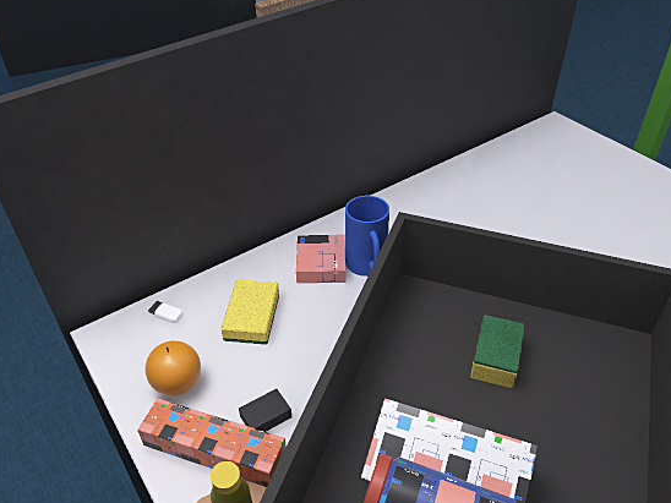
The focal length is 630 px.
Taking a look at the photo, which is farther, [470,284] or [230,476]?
[470,284]

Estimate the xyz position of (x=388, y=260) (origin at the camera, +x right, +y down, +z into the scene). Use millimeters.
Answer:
(76, 13, 922)

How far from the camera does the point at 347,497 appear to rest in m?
0.760

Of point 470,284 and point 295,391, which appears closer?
point 295,391

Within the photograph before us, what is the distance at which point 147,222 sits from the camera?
3.134 ft

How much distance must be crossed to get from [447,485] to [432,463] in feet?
0.253

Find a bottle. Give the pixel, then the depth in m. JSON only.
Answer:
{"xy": [230, 502], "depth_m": 0.646}

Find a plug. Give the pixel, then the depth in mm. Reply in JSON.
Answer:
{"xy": [165, 312], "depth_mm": 971}

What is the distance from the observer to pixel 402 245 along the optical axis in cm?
99.9

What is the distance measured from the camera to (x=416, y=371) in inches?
35.36

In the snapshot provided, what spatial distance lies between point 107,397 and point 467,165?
80.3cm

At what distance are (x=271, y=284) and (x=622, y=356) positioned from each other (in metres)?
0.521

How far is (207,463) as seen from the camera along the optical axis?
2.565 ft

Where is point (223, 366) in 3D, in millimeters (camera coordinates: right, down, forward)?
(-164, 168, 910)

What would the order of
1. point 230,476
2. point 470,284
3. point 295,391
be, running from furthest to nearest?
point 470,284 > point 295,391 > point 230,476

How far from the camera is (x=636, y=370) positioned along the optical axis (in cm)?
89.8

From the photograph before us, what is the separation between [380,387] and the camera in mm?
878

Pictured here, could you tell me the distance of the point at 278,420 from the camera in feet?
2.728

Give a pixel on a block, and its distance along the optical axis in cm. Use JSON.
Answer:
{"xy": [266, 411], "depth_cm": 82.9}

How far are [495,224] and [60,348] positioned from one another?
4.640 feet
